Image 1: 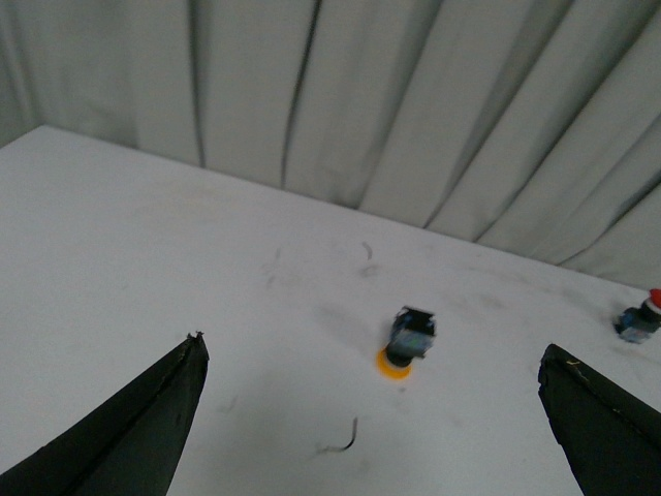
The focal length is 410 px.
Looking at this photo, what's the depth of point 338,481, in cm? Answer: 33.8
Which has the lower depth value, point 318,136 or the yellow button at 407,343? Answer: yellow button at 407,343
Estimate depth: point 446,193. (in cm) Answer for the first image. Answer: 58.3
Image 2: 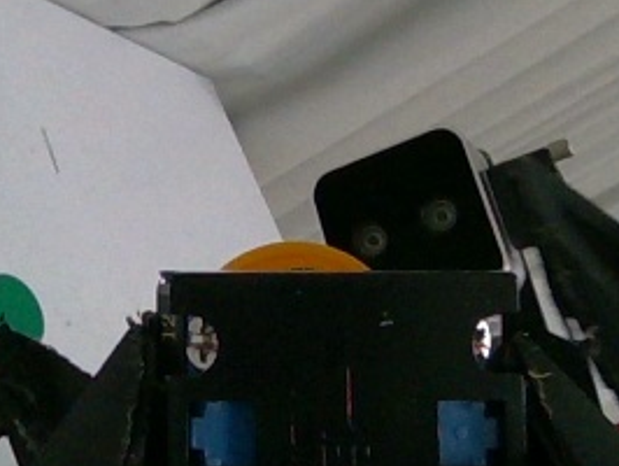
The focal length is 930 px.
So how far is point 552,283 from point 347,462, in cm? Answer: 10.1
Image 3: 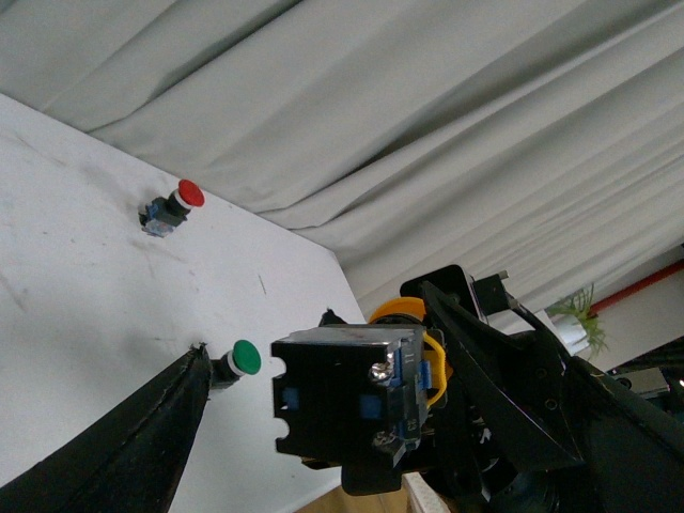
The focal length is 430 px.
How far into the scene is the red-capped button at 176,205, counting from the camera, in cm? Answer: 49.7
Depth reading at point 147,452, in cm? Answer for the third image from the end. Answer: 7.5
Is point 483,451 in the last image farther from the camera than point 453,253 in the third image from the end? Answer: no
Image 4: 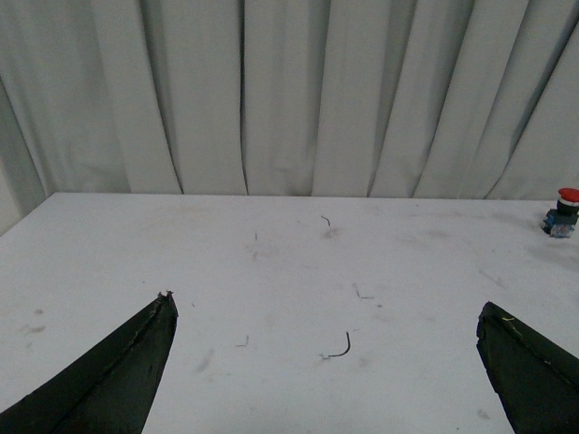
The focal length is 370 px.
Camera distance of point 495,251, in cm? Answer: 56.9
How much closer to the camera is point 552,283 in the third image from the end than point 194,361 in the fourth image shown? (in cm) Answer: 20.6
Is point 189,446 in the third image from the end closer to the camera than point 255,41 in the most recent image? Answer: yes
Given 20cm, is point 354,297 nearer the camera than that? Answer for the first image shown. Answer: no
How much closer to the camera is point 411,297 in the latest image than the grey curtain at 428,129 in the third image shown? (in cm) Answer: 24.7
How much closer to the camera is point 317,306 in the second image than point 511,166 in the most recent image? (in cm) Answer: 57.0
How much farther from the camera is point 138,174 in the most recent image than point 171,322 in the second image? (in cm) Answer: 57.8
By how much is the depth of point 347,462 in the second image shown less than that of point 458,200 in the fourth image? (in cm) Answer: 62.0
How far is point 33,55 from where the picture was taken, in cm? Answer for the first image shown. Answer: 52.4
